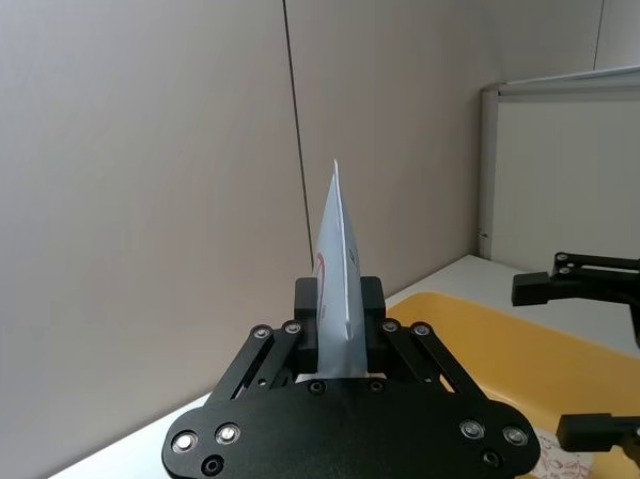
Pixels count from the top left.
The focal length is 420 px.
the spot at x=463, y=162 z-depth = 78.6 cm
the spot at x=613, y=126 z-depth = 61.8 cm
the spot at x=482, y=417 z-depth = 10.8 cm
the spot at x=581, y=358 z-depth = 42.3 cm
